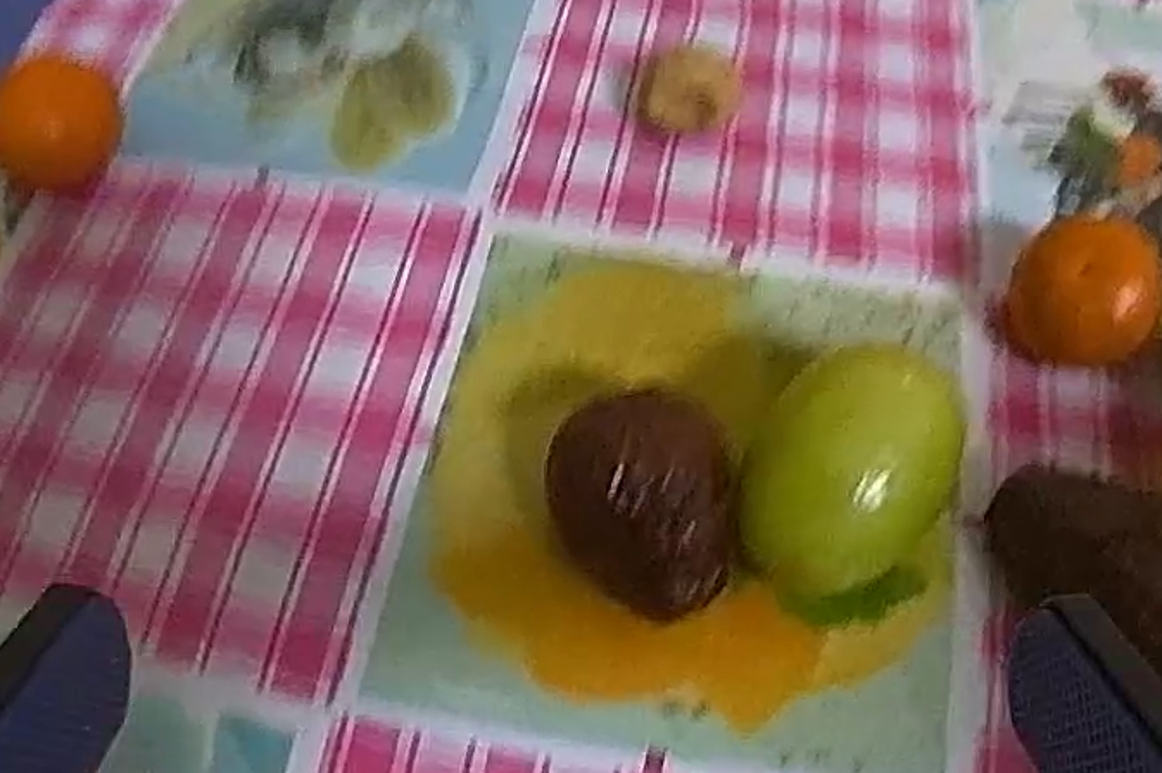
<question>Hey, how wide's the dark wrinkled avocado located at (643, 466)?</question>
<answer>3 cm</answer>
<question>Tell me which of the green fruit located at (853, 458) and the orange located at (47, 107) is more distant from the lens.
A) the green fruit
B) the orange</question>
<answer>B)</answer>
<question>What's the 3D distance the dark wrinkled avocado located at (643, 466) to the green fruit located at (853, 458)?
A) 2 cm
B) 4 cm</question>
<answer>B)</answer>
